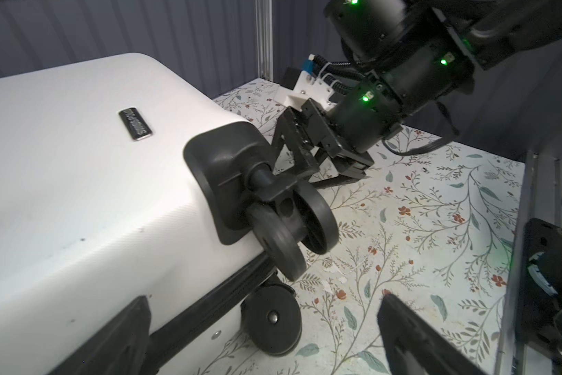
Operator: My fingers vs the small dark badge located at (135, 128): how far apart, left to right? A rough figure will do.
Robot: Left by 99 mm.
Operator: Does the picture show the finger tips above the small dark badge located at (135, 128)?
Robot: No.
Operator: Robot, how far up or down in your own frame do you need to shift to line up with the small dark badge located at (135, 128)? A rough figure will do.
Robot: Up by 37 mm.
